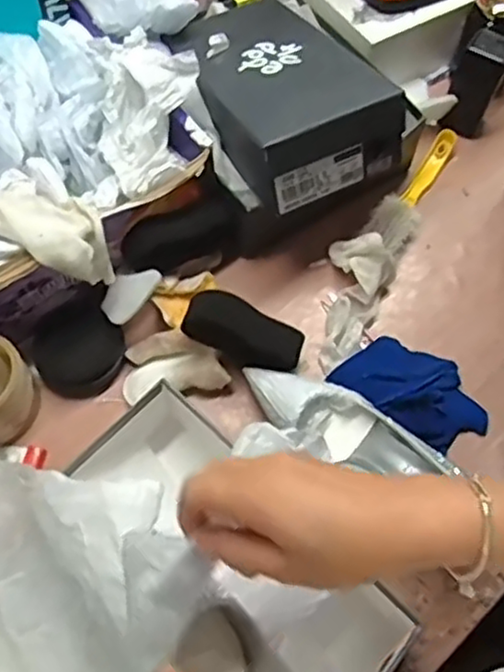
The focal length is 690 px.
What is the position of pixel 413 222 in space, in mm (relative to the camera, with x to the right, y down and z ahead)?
(190, -134, 802)

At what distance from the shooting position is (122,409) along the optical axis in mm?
716

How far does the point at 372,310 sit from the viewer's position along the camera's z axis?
77.8cm

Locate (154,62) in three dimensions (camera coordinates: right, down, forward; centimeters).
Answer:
(-9.9, -28.1, 67.9)

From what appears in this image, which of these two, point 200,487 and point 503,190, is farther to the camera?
point 503,190

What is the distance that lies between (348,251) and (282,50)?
0.778 feet

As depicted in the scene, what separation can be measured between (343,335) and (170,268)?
0.210 meters

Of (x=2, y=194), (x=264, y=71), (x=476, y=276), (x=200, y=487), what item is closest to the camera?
(x=200, y=487)

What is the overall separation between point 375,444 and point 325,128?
30.9 cm

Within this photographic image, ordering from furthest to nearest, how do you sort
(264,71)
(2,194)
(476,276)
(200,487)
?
(476,276) > (264,71) > (2,194) > (200,487)

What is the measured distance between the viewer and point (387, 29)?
33.31 inches

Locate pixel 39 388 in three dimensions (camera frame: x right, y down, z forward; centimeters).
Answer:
(-22.1, 5.3, 72.4)

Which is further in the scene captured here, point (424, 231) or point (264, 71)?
point (424, 231)

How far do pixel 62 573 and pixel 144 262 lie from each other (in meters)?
0.337

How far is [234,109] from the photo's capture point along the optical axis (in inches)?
26.61

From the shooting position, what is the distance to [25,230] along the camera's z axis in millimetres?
631

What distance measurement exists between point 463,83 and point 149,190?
0.426 m

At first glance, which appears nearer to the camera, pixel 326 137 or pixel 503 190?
pixel 326 137

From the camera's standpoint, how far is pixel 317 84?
70.5 cm

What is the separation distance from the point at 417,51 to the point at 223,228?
15.10 inches

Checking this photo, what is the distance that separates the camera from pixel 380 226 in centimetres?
79.4

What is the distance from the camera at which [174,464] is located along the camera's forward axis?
2.250 ft

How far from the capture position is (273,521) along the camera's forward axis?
1.205 feet
